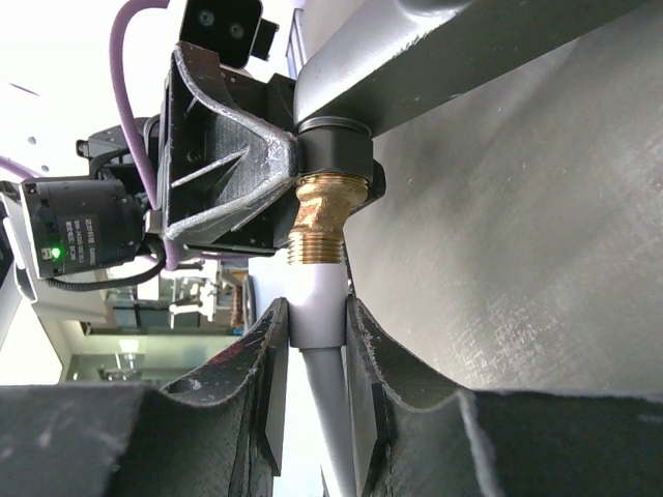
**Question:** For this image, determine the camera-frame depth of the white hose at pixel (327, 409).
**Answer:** 0.130 m

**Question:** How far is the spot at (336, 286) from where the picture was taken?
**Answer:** 0.132 m

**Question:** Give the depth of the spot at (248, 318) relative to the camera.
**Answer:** 0.786 m

